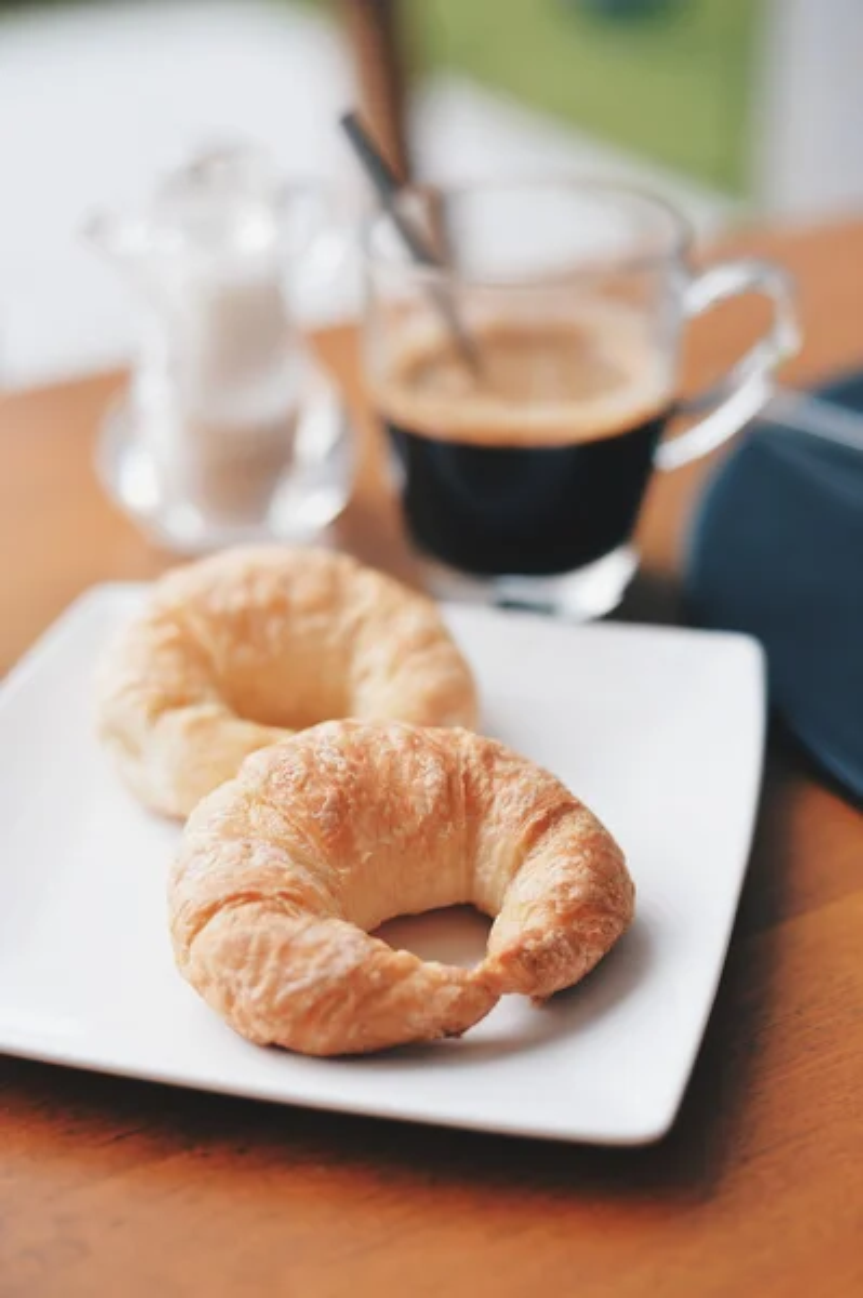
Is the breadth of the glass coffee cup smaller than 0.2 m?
Yes.

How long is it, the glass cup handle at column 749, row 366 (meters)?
0.059

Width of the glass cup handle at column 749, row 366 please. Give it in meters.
0.027

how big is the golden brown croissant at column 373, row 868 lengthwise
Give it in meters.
0.090

